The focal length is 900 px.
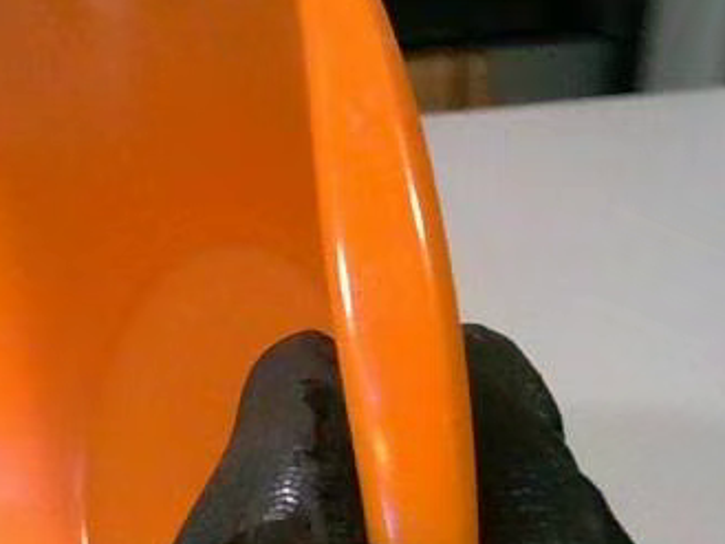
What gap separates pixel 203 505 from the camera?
0.216 feet

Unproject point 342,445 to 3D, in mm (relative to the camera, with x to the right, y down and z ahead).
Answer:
(-2, 13, 67)

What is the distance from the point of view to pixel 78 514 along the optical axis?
0.630ft

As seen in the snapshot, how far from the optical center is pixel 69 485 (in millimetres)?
193

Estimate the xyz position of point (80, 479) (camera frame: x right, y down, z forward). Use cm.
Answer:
(-6.3, 4.6, 19.4)

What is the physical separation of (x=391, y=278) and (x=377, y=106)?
14 millimetres

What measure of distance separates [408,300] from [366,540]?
17mm

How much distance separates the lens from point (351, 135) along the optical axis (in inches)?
2.67

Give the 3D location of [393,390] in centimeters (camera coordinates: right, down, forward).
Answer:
(0.2, 0.8, 6.3)

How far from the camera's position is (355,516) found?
6.0 centimetres

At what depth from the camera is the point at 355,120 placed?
0.224ft

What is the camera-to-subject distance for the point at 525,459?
0.218ft

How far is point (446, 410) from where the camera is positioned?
62 mm

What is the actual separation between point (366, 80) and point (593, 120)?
2.845 ft

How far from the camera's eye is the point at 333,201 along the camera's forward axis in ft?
0.221

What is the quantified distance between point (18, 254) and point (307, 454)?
0.475 feet
